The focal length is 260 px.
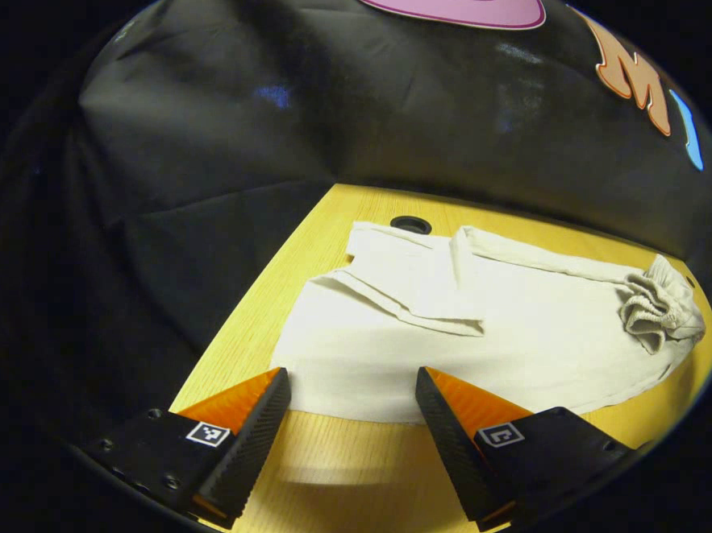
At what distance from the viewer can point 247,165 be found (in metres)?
0.327

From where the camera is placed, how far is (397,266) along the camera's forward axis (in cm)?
25.4

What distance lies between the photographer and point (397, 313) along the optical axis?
0.691 feet

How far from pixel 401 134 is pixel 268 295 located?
29.7 cm

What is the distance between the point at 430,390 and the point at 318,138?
0.378m

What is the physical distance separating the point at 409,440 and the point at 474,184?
0.389 meters

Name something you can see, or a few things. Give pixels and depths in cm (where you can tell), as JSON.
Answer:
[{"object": "counter", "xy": [357, 483]}, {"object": "white trousers", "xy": [486, 330], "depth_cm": 20.0}]

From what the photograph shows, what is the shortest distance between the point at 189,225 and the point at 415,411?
0.389 metres

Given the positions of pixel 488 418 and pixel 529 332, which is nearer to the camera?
pixel 488 418

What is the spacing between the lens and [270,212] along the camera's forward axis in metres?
0.381

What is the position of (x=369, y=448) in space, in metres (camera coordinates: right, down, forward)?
(0.008, 0.133, 0.126)

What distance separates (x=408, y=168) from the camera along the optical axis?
1.188 ft

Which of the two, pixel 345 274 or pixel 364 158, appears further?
pixel 364 158

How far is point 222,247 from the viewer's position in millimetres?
369

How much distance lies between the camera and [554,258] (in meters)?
0.258

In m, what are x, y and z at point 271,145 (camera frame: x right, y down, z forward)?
(-0.124, -0.200, 0.324)

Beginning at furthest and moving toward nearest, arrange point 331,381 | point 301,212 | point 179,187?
point 301,212, point 179,187, point 331,381

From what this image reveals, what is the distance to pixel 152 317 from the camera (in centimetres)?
33.2
